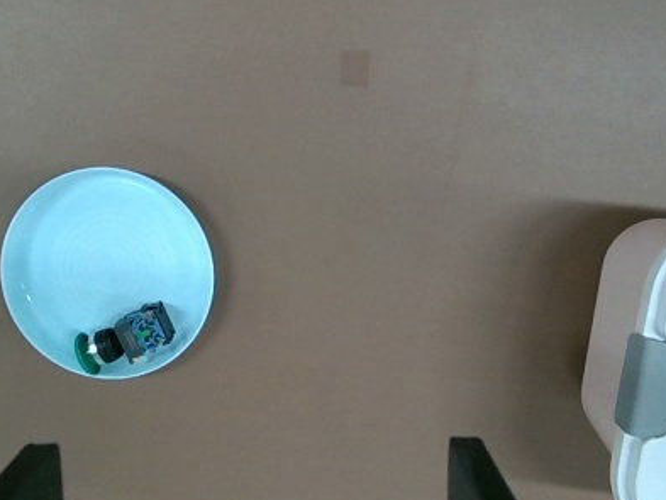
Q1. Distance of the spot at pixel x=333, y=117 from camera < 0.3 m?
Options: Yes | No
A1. No

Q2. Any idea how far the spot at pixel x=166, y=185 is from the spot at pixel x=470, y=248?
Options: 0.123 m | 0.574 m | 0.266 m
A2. 0.266 m

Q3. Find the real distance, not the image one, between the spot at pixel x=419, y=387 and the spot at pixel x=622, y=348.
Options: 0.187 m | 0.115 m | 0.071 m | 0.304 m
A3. 0.187 m

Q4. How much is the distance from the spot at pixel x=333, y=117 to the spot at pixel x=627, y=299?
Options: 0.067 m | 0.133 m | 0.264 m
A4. 0.264 m

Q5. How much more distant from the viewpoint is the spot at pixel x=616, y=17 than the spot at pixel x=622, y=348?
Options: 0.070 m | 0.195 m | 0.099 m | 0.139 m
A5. 0.070 m

